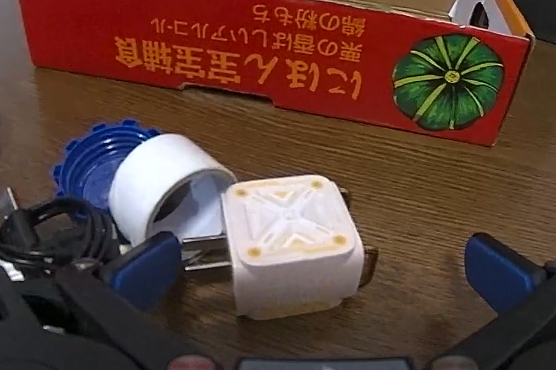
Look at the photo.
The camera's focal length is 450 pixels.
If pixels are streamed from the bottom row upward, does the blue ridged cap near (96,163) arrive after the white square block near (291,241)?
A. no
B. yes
B.
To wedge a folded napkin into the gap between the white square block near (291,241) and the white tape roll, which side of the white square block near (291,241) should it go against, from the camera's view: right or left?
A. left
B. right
A.
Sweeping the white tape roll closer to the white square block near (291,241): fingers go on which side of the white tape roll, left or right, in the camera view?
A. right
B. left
B.
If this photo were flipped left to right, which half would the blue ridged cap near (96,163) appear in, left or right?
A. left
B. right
B.
